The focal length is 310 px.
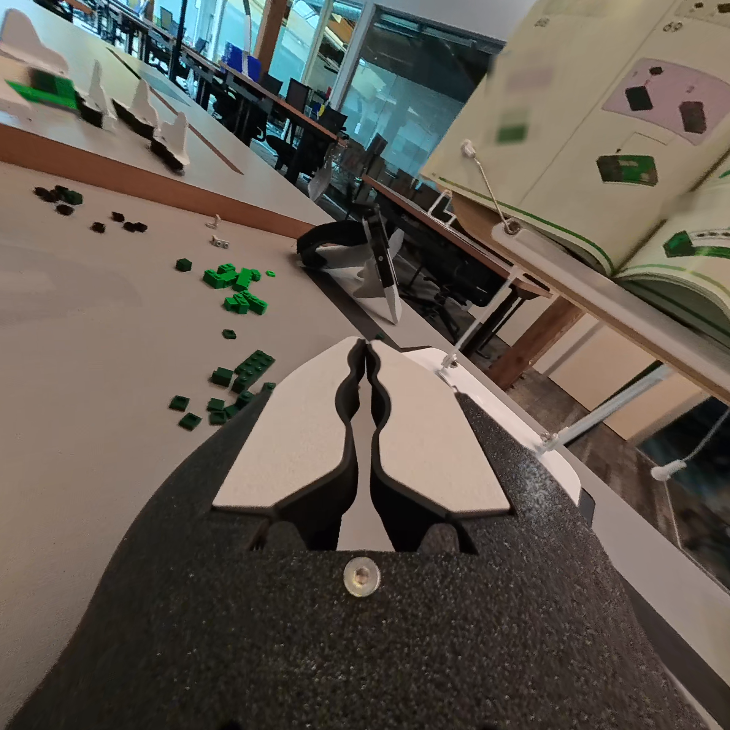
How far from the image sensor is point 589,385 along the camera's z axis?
3.155m

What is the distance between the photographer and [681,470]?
2.891 m

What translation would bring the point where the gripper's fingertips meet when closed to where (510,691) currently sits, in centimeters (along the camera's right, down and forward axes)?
(1.8, 5.1, -10.5)

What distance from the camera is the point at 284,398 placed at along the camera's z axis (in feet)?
0.302

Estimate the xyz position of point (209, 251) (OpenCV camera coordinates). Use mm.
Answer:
(-165, -120, 324)

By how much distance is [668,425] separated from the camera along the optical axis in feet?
9.309

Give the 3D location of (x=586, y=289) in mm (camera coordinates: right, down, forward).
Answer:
(167, -57, 232)

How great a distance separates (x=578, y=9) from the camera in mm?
238

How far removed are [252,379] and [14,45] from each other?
52.3 cm

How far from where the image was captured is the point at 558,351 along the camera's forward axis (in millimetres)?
3247

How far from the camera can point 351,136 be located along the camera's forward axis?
192.24 inches

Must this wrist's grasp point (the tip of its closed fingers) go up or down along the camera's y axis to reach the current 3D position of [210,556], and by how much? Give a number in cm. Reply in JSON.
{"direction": "down", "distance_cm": 4.4}

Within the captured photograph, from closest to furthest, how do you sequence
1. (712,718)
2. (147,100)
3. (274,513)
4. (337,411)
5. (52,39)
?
(274,513) < (337,411) < (712,718) < (147,100) < (52,39)

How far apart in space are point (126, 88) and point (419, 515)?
35.71 inches

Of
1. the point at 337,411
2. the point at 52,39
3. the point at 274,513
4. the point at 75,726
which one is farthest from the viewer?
the point at 52,39

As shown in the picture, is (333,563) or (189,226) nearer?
(333,563)

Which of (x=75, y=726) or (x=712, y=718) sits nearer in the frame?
(x=75, y=726)

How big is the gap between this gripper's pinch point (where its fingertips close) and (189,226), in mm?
321

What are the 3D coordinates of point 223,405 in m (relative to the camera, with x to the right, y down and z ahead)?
(-0.084, 0.024, 0.183)

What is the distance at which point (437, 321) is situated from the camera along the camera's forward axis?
276.1cm

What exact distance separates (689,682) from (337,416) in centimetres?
31.9

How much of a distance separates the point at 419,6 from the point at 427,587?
5.920 meters

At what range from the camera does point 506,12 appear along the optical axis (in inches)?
127.89

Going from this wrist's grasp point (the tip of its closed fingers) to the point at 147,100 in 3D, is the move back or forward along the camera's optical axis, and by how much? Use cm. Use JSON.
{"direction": "forward", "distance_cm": 26.4}

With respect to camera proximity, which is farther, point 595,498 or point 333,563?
point 595,498

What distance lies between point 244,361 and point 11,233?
17.6 centimetres

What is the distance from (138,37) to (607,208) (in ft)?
22.383
